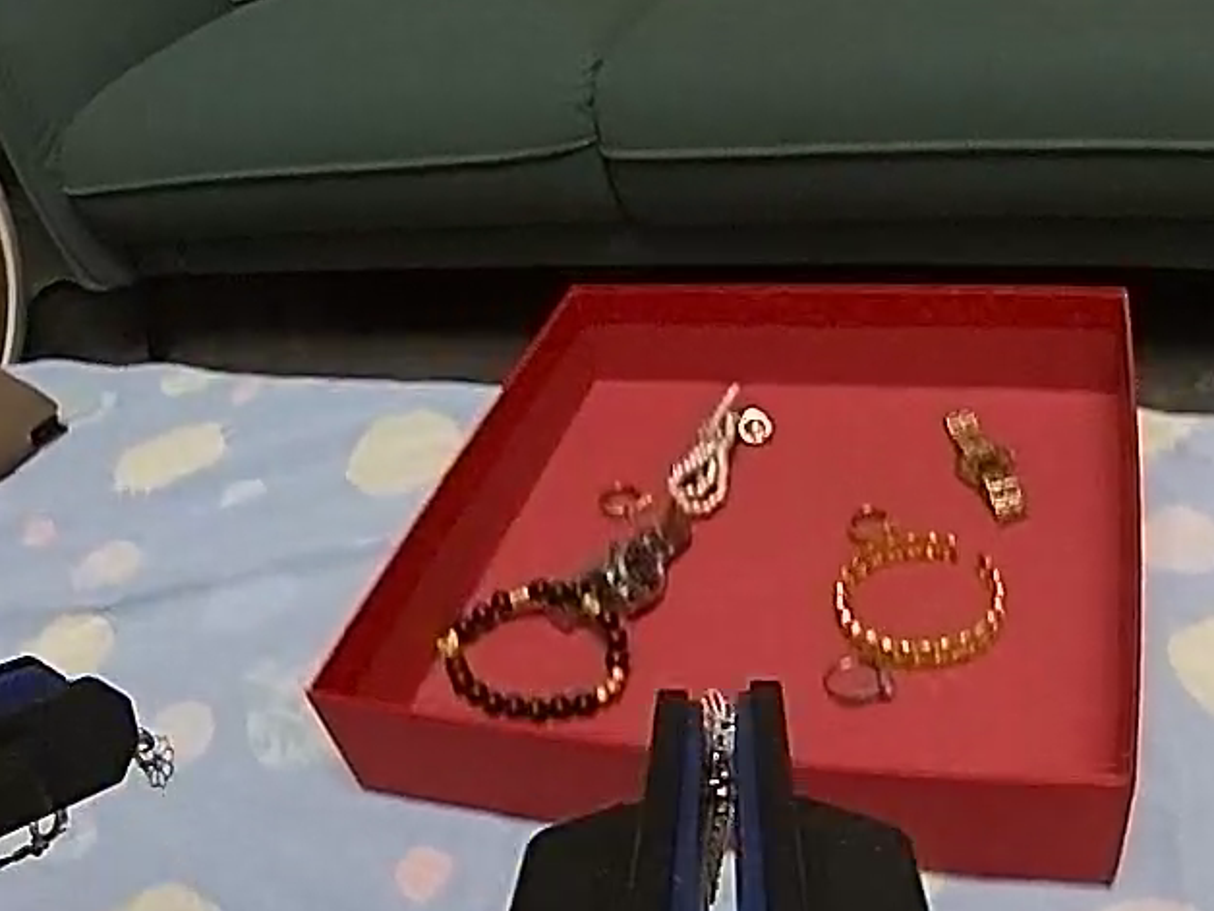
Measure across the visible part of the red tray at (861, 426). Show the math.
Physical size ≈ 25.5 cm
Opposite edges: (397, 552), (1139, 588)
Size in the image = √((1139 - 397)² + (588 - 552)²) = 743 px
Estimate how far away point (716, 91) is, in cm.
98.3
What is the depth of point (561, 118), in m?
1.03
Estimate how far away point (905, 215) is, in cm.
98.6
